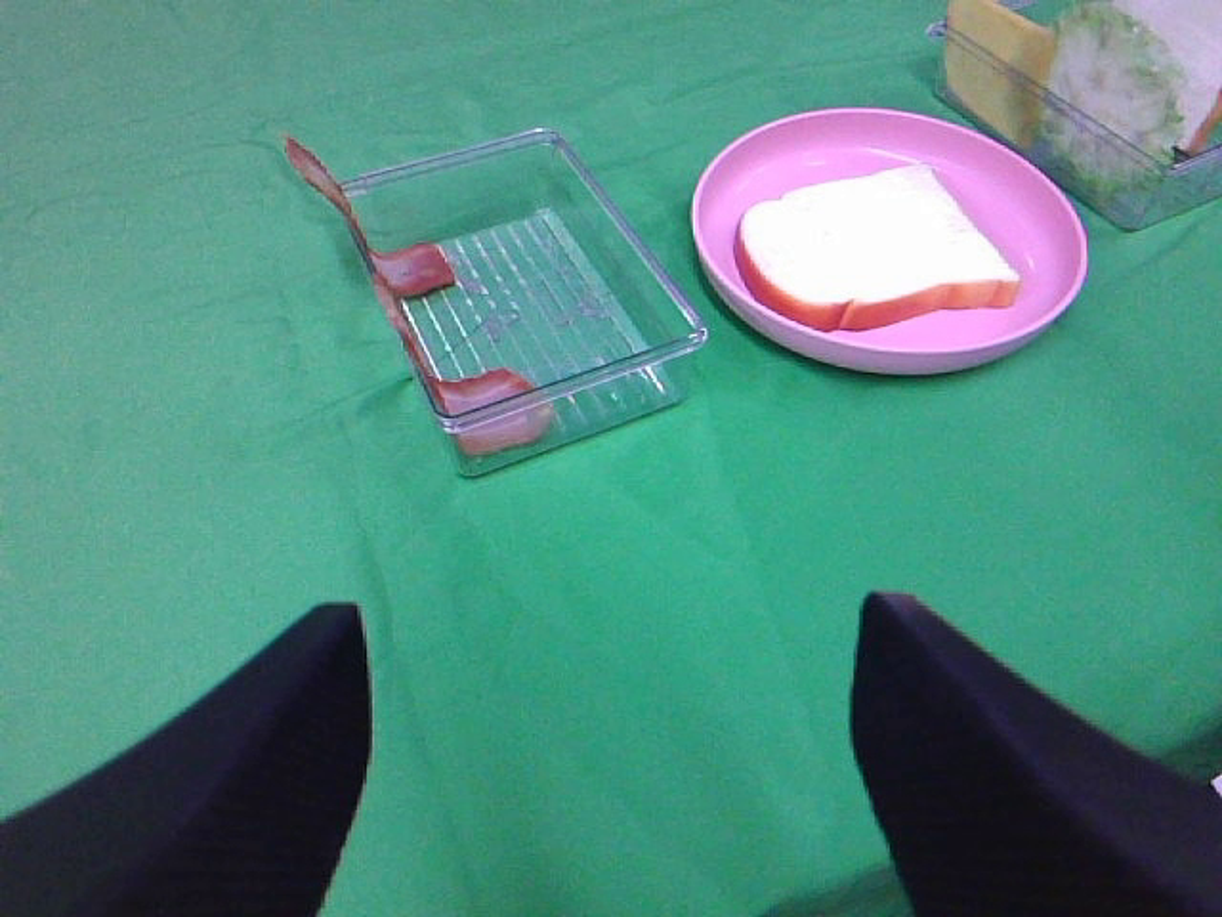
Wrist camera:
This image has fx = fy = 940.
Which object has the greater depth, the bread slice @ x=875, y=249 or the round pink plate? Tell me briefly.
The round pink plate, it's more distant.

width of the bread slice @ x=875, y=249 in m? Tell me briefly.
Around 0.131 m across.

